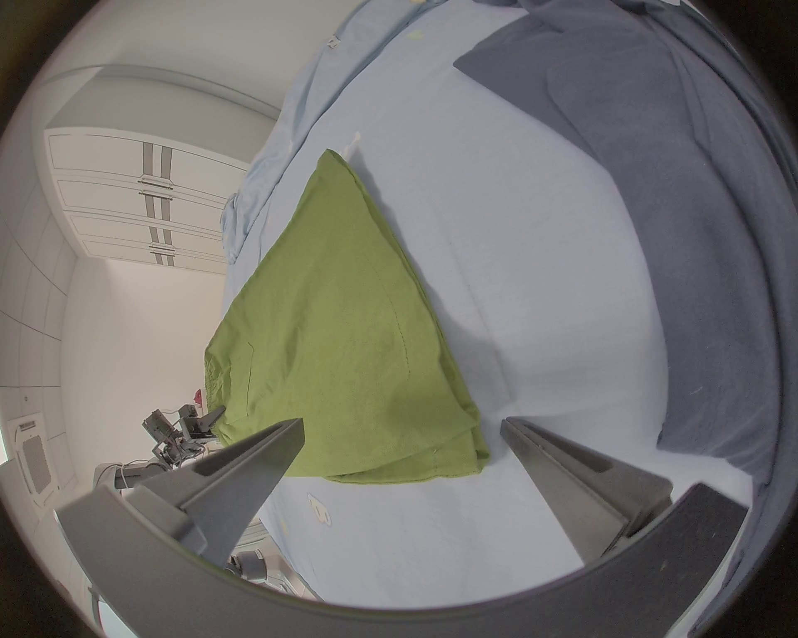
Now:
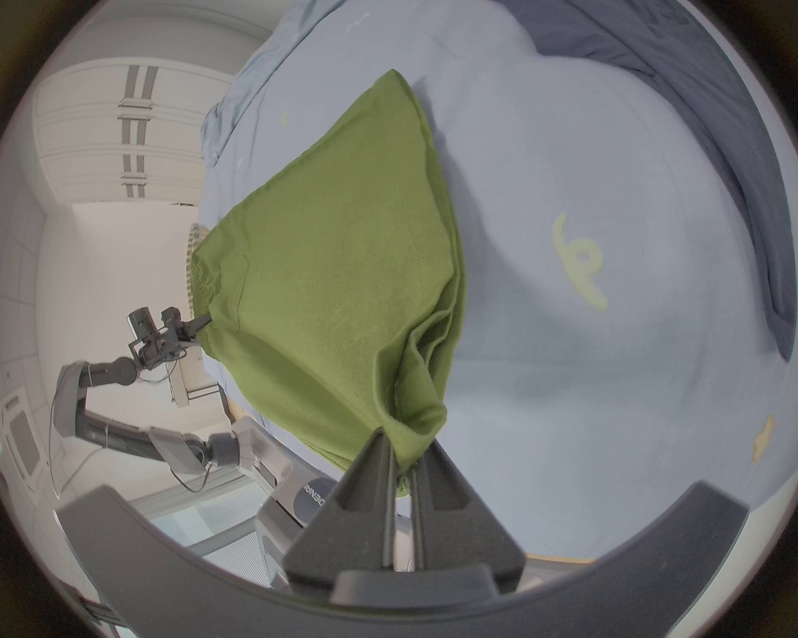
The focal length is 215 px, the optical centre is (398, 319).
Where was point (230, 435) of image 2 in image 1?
[256, 555]
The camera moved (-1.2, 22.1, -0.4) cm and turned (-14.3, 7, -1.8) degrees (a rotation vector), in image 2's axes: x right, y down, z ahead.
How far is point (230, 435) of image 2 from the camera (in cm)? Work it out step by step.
In image 1: (256, 555)
Lens distortion: too large to triangulate
Depth by eye ≈ 38.3 cm
